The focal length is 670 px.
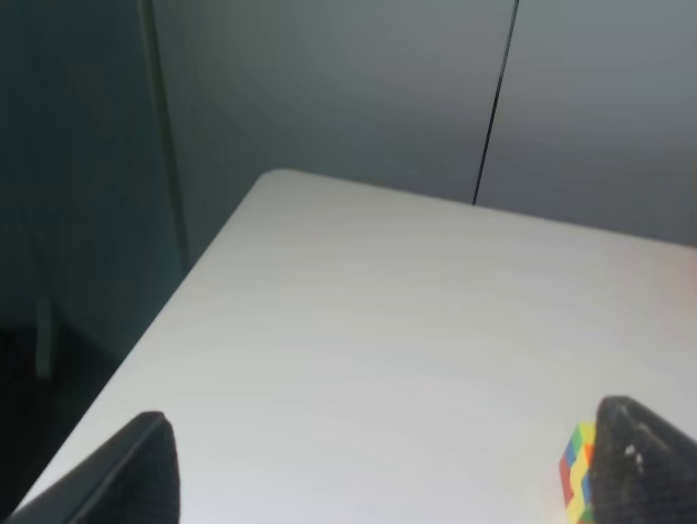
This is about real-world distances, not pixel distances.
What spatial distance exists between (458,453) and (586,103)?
0.459 metres

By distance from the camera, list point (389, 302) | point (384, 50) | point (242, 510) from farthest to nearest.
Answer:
point (384, 50), point (389, 302), point (242, 510)

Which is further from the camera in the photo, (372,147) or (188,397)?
(372,147)

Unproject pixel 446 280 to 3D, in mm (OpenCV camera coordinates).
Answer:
(91, 18, 628)

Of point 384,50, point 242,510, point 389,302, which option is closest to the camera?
point 242,510

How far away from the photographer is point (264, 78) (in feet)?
2.748

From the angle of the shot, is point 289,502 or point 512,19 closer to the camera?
point 289,502

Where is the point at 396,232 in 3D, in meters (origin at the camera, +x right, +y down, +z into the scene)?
(0.049, -0.030, 0.677)

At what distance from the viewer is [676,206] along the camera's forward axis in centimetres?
78.6

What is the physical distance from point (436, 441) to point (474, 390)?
60 mm

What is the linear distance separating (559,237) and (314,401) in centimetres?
32.8

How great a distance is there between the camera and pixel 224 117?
2.906 ft

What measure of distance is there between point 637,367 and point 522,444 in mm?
140

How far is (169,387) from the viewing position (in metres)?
0.510

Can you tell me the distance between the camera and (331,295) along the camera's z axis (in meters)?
0.600

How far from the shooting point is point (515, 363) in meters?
0.557

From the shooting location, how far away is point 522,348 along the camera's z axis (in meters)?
0.571

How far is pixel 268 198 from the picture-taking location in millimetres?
701

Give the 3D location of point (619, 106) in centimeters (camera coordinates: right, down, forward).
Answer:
(30.1, -17.3, 75.5)

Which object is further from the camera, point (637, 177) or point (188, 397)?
point (637, 177)

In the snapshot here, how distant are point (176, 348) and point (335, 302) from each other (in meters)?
0.141

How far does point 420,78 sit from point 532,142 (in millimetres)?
153

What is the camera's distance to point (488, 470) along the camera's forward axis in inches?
18.87
